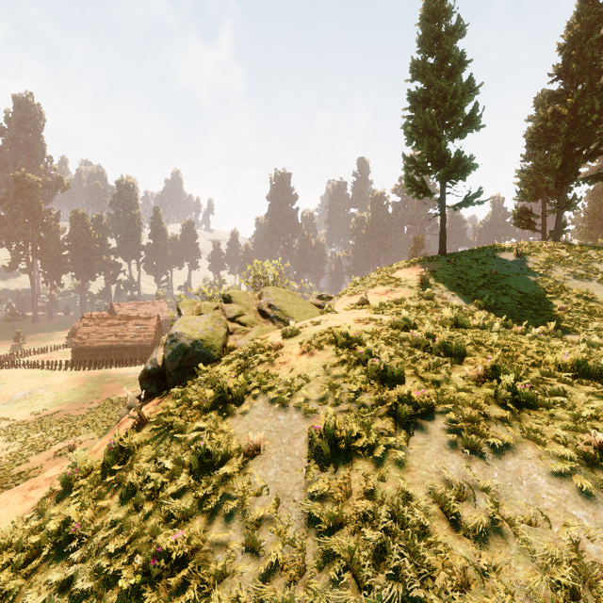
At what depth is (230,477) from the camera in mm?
4344

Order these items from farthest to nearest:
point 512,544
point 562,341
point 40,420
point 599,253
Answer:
point 40,420
point 599,253
point 562,341
point 512,544

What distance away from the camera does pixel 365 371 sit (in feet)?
18.8

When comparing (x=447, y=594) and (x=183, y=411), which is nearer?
(x=447, y=594)

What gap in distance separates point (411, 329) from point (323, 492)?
15.4 ft

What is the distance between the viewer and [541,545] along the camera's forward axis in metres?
2.88

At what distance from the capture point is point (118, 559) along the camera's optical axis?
378 cm

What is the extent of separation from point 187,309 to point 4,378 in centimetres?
3953

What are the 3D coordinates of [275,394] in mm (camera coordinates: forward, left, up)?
(5598, 481, -1723)

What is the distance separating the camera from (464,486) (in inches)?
138

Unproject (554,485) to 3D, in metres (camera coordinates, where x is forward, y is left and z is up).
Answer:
(3.36, -2.82, -2.05)

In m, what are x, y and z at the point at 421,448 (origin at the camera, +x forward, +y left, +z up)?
(4.05, -1.61, -1.98)

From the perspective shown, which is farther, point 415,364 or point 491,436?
point 415,364

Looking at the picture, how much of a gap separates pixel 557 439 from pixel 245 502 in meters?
4.06

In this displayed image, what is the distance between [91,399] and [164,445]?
3350cm

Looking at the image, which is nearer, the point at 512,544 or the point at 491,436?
the point at 512,544

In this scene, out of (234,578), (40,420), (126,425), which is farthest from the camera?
(40,420)

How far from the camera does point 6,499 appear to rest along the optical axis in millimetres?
11492

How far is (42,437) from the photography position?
20.6m

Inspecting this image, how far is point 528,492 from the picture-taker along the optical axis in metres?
3.34

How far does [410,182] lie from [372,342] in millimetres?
16507

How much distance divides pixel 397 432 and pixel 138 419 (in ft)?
17.8

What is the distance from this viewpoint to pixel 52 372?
37312 mm
